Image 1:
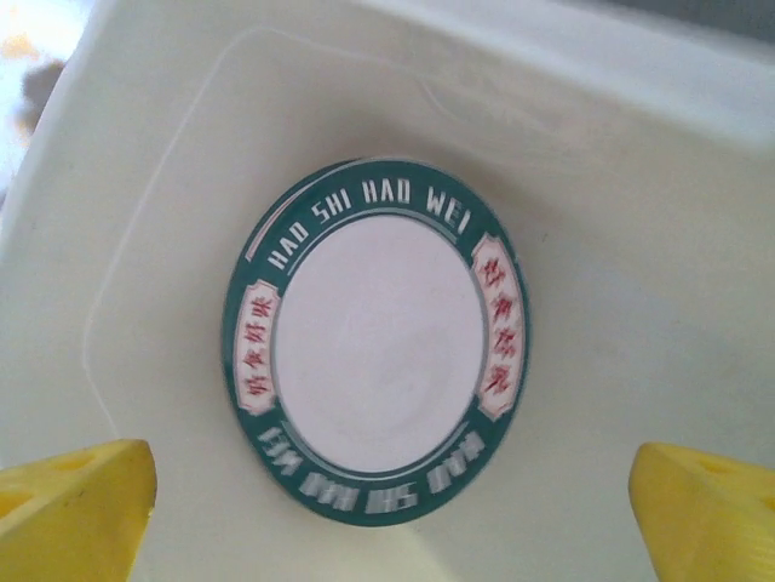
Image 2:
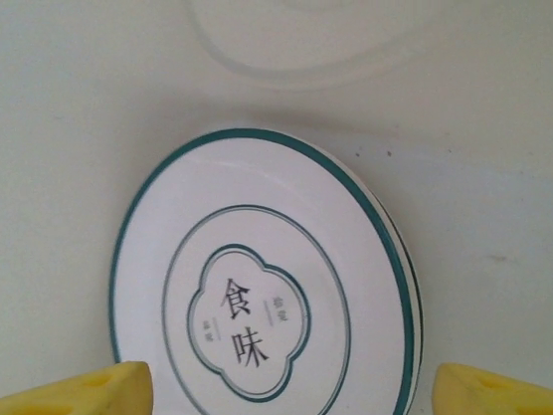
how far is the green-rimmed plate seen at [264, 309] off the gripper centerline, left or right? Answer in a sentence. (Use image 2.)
It's 1.4 cm to the left.

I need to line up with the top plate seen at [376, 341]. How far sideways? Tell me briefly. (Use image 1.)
Looks like 0.9 cm to the left.

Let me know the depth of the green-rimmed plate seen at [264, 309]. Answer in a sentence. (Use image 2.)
The camera is 18.2 cm from the green-rimmed plate seen at [264, 309].

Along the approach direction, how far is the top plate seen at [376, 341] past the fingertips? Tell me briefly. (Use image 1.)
14.9 cm ahead.

